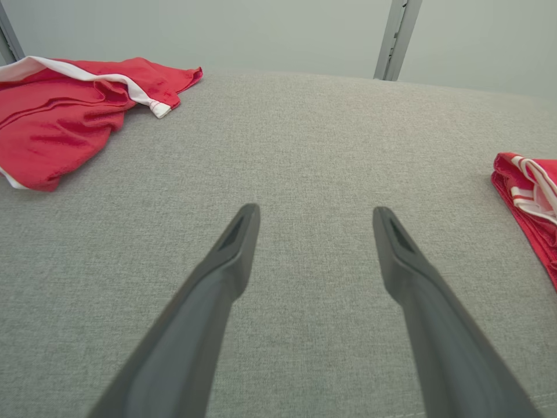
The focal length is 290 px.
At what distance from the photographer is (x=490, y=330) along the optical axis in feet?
0.60

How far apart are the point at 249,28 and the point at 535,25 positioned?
803mm

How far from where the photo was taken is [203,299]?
71 millimetres

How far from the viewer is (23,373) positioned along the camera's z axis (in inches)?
6.57

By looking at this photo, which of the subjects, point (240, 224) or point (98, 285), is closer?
point (240, 224)

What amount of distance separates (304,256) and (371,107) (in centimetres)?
25.4

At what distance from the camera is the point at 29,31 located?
2.433 ft

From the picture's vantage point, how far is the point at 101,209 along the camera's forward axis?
0.23 meters

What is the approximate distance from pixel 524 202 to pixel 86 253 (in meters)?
0.36

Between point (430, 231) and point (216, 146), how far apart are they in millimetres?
216

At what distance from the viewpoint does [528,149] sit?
1.013 ft

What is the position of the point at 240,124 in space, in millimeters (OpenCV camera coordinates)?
(-42, -94, 316)

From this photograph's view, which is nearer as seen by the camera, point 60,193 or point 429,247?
point 429,247

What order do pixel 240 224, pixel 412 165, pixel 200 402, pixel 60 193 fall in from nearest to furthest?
pixel 200 402
pixel 240 224
pixel 60 193
pixel 412 165

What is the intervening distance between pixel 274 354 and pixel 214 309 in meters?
0.12

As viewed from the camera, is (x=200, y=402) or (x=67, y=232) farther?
(x=67, y=232)

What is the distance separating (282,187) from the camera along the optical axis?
0.824 feet

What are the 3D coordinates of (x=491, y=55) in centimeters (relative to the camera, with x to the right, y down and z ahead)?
(62.9, -45.5, 74.3)

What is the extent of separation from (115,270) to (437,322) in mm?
203

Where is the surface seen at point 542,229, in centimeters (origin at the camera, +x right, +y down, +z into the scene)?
(23.1, 1.9, 22.0)

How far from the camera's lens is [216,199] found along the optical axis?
0.24 metres

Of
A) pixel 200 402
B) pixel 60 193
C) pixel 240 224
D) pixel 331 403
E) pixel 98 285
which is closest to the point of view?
pixel 200 402

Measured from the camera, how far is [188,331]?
65 mm
